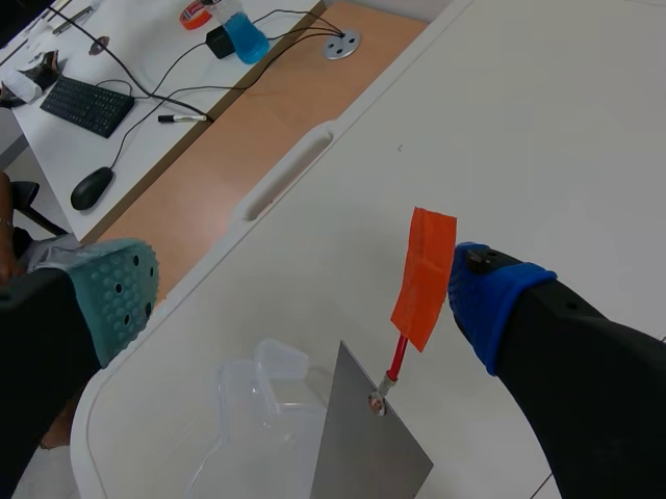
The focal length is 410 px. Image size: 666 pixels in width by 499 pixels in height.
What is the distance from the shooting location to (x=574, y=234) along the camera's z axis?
0.24 meters

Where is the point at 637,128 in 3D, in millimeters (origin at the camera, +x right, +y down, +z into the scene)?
(188, -75, 252)

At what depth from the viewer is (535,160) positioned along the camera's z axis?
27.0cm

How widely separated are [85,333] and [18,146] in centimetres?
346.9

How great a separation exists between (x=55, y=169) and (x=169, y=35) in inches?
17.32

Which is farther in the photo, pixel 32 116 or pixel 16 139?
pixel 16 139

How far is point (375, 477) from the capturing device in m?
0.13

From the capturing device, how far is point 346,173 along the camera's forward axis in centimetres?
32.6

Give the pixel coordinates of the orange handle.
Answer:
(425, 277)

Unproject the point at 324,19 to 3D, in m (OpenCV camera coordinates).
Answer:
(-0.030, -0.465, 0.824)

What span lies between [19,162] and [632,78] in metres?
3.42

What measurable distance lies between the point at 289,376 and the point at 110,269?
184mm

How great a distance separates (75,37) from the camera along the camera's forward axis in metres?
1.30

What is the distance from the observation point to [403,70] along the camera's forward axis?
0.35 m

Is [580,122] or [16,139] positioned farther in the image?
[16,139]

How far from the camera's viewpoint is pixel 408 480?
112mm

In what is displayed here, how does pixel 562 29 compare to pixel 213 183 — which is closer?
pixel 562 29

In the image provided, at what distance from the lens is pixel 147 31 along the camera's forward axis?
1.10 meters
